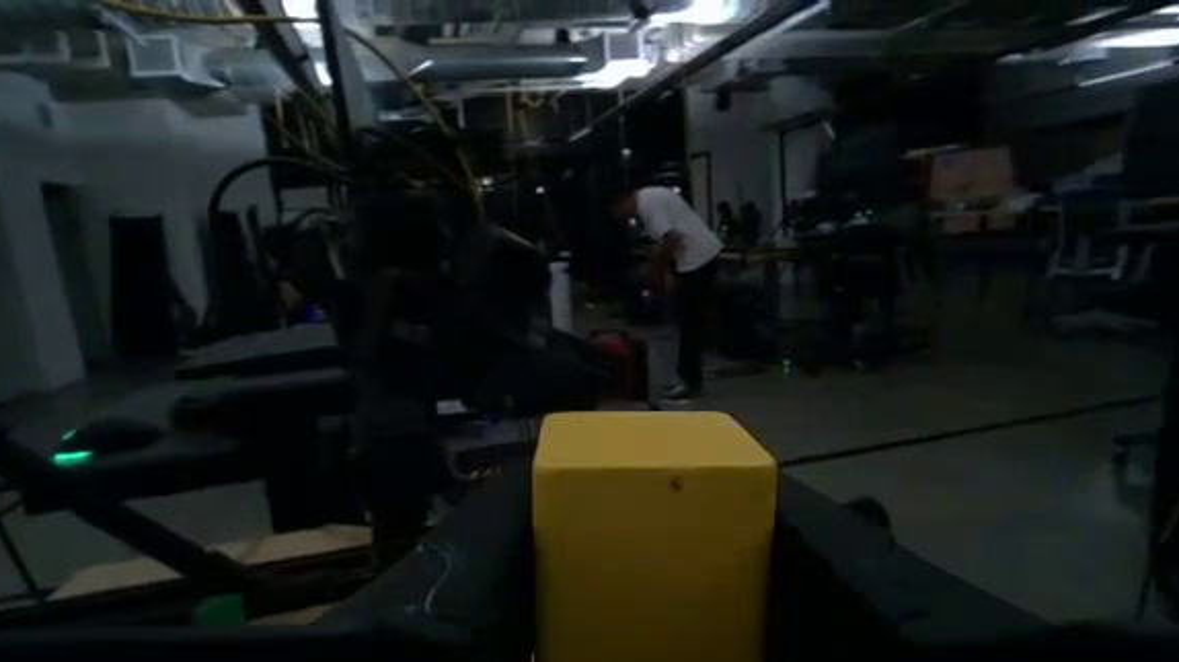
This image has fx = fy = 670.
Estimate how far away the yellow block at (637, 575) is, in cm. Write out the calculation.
True span ≈ 2.8 cm
Edges: (537, 575), (767, 575)
Span in the image = 767 - 537 = 230 px
Depth = focal length × true span / span in the image = 670 × 2.8 / 230 = 8.2 cm
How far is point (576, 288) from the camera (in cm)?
530.8
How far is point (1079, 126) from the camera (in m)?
4.76
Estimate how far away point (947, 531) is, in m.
2.42
